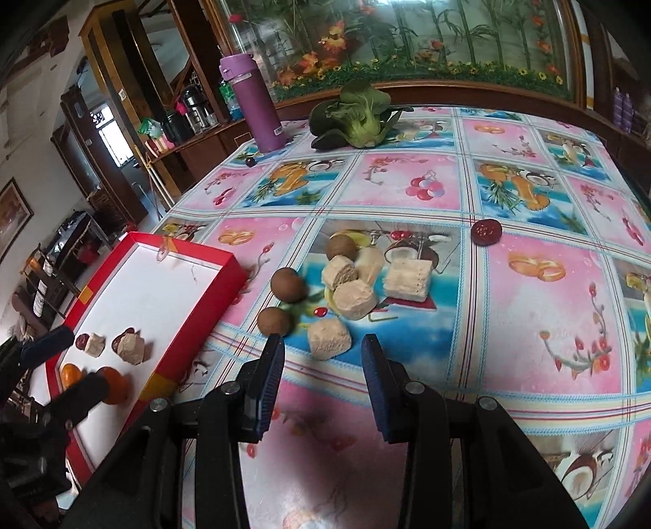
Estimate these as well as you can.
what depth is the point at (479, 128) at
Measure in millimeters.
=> Approximately 297 millimeters
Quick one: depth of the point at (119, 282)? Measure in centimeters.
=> Approximately 27.0 centimeters
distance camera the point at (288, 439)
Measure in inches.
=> Approximately 4.6 inches
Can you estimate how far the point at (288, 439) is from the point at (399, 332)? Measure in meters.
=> Approximately 0.090 meters
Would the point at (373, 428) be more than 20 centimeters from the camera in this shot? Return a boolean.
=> False
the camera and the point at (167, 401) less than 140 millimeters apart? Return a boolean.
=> True
